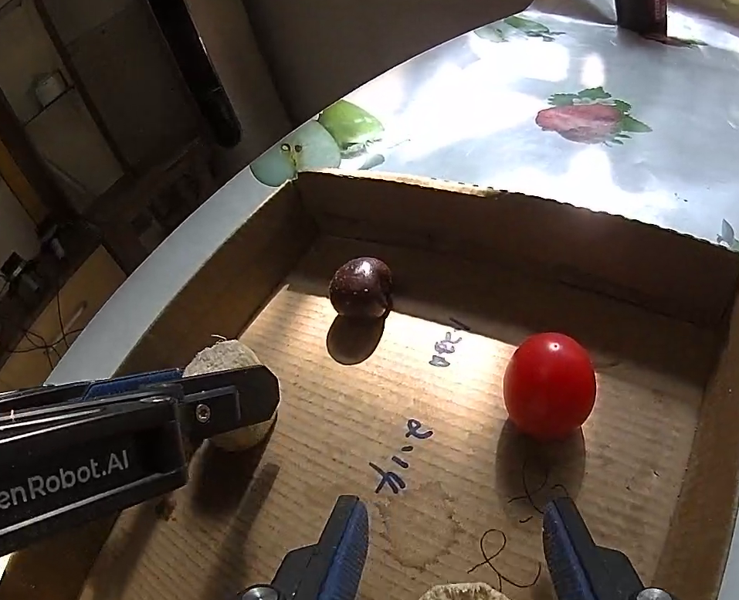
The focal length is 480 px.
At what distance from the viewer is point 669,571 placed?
0.092 meters

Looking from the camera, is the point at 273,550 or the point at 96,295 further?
the point at 96,295

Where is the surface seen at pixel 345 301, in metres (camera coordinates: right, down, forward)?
(-0.009, 0.000, 0.186)

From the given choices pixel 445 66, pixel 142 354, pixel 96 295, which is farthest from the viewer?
pixel 96 295

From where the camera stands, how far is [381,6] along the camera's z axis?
132.4 cm

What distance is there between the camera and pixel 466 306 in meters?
0.181

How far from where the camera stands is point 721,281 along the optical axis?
0.129 meters

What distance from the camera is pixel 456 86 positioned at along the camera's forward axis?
33.3cm

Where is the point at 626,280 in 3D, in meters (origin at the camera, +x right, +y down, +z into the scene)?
(0.092, -0.010, 0.155)

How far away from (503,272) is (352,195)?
0.251 feet

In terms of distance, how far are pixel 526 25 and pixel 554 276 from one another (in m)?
0.365

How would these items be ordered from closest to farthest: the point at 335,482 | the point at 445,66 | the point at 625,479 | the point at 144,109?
the point at 625,479, the point at 335,482, the point at 445,66, the point at 144,109

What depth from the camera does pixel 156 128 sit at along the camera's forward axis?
1637mm

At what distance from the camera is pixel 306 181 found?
22.4cm

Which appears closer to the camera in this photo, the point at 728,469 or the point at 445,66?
the point at 728,469

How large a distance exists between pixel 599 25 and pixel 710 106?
0.715ft

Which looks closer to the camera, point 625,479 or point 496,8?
point 625,479

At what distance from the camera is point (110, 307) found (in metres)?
0.229

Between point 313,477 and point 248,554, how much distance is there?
0.117ft

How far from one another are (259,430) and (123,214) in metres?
1.285

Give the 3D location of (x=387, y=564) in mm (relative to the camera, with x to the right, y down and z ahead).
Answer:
(3, 77, 124)

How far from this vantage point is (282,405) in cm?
17.7

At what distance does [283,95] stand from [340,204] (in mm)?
1951
